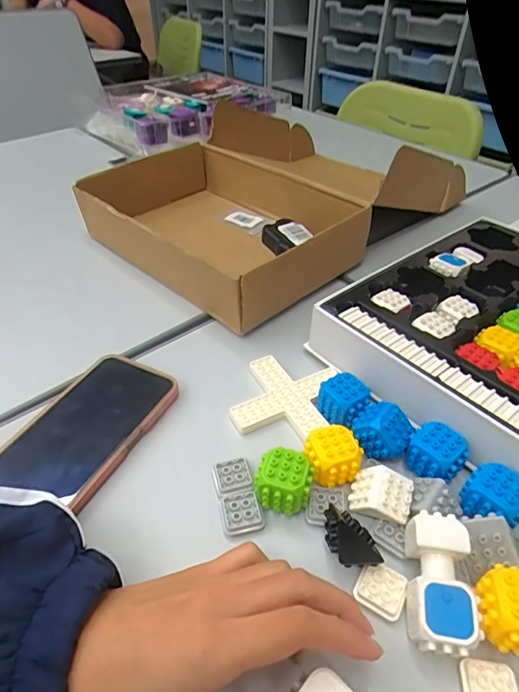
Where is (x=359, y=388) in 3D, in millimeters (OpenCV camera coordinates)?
(79, 33, 350)

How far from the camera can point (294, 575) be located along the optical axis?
0.753 ft

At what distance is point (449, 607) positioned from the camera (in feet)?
0.779

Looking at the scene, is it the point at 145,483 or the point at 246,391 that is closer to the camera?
the point at 145,483

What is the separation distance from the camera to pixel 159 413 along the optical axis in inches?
14.27

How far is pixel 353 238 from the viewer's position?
1.594 ft

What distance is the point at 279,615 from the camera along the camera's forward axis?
0.205 meters

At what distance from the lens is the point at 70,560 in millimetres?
247

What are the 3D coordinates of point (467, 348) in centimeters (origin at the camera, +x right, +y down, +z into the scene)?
(17.3, 0.2, 37.1)

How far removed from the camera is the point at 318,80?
6.666ft

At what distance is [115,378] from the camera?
1.264 ft

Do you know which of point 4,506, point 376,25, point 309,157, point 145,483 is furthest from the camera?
point 376,25

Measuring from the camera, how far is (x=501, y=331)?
384 mm

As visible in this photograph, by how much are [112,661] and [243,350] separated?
27.7 cm

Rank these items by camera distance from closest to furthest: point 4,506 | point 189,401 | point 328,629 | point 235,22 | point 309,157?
point 328,629, point 4,506, point 189,401, point 309,157, point 235,22

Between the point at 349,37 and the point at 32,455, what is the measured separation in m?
2.095

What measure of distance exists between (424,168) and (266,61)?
6.582 ft

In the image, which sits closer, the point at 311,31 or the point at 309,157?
the point at 309,157

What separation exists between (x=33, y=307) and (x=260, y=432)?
0.752m

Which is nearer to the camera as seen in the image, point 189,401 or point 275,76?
point 189,401

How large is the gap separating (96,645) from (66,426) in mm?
169

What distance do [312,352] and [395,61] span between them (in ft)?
5.969

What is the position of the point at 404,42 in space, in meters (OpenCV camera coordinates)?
(0.563, -1.178, 1.732)
